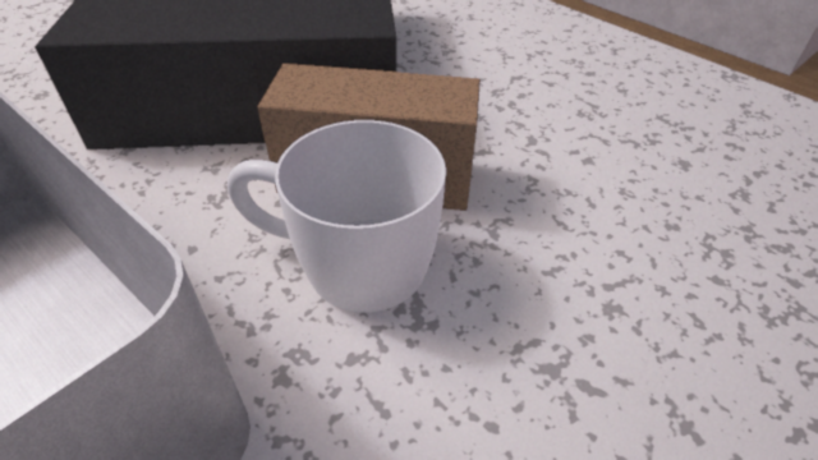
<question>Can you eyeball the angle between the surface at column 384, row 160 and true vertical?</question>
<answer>3 degrees</answer>
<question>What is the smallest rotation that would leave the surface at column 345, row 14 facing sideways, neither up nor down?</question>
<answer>90 degrees</answer>
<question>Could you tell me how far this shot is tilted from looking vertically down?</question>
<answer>45 degrees</answer>
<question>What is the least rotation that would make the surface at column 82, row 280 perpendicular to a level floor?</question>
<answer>90 degrees</answer>
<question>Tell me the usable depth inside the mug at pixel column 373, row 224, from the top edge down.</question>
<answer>6.3 cm</answer>
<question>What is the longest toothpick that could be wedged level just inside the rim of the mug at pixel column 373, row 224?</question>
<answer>7.4 cm</answer>
